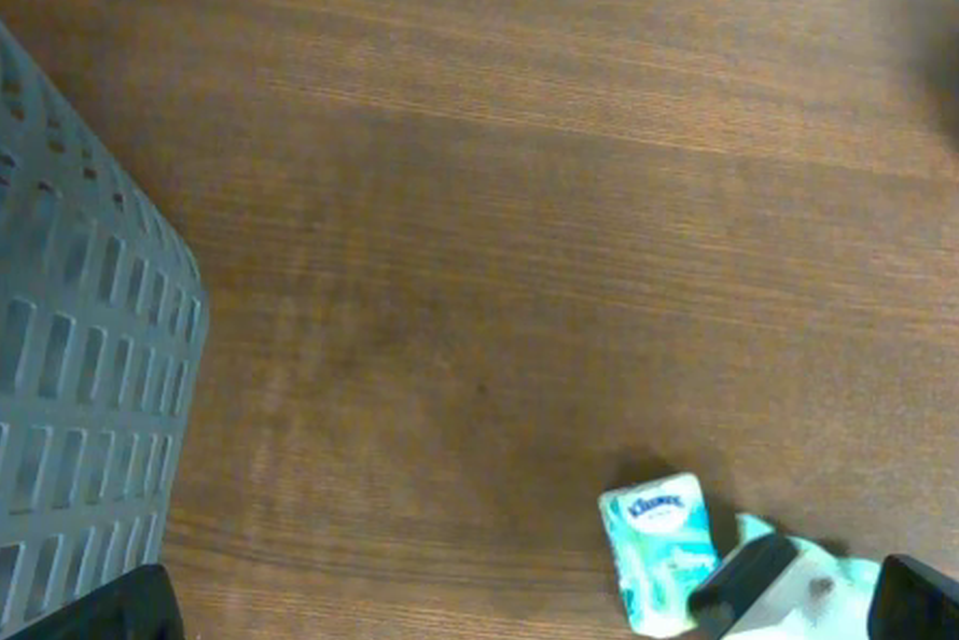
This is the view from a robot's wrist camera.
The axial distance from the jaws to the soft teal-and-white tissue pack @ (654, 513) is 0.217 m.
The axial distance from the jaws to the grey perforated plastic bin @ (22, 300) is 0.127 m.
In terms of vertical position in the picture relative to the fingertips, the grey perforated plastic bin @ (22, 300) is further up.
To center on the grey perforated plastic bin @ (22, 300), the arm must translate left.
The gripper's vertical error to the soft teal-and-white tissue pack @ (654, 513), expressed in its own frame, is 0.161 m down.
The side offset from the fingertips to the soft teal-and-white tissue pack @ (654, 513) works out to 0.063 m right.
